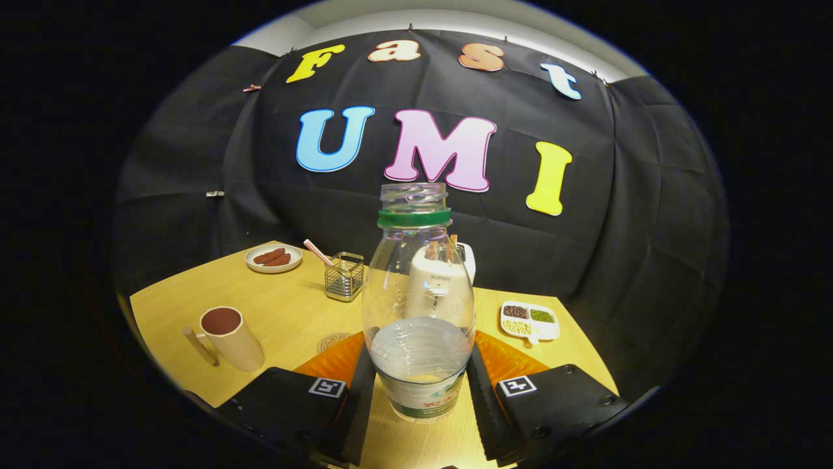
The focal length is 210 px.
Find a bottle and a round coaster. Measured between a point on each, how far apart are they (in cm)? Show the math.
Bottle: at (418, 297), depth ≈ 8.4 cm
Round coaster: at (334, 337), depth ≈ 31.5 cm
Offset in the image plane ≈ 22.3 cm
Depth offset = 31.5 − 8.4 = 23.1 cm
Straight-line distance = √(offset in the image plane² + depth offset²) = √(22.3² + 23.1²) = 32.1 cm
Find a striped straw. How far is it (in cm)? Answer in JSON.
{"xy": [308, 243], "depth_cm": 40.8}
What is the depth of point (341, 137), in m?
0.670
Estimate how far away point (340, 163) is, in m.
0.693
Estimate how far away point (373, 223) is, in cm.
73.2
